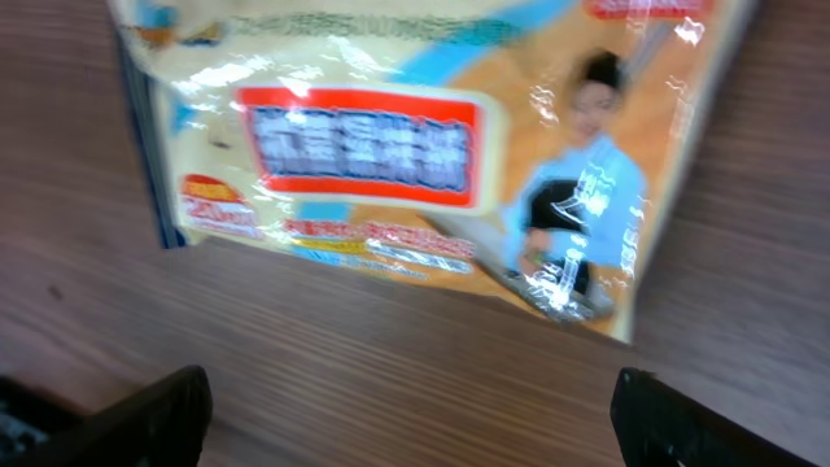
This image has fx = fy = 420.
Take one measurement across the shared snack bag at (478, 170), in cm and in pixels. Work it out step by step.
Physical size ≈ 20.8 cm
Edge pixels: (148, 170), (682, 170)
Size in the image = 682 - 148 = 534 px
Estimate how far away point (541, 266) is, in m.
0.15
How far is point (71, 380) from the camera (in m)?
0.39
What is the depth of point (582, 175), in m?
0.13
